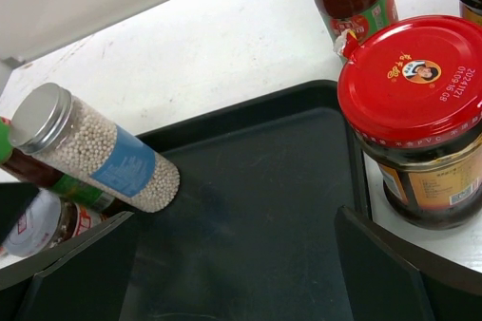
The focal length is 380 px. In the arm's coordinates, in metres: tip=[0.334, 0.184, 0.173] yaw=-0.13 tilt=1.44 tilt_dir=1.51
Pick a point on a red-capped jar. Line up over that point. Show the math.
Red-capped jar: pixel (417, 82)
Going straight down, the gripper lands at: (346, 295)
Error right in the picture ~ 0.079 m
Error up in the picture ~ 0.052 m
Picture right, in the arm's axes = (cos(yaw), sin(yaw)) = (cos(-0.13), sin(-0.13)) = (0.992, -0.130)
Picture up, in the arm's axes = (-sin(yaw), cos(yaw)) = (0.130, 0.992)
Move = error right * picture right + error up * picture up = 0.079 * (0.992, -0.130) + 0.052 * (0.130, 0.992) = (0.085, 0.041) m
New position = tip + move = (0.334, 0.184) + (0.085, 0.041) = (0.419, 0.225) m
Distance to move = sqrt(0.085**2 + 0.041**2) = 0.094 m
Lined up before the move (within 0.02 m)? 0.094 >= 0.02, so no
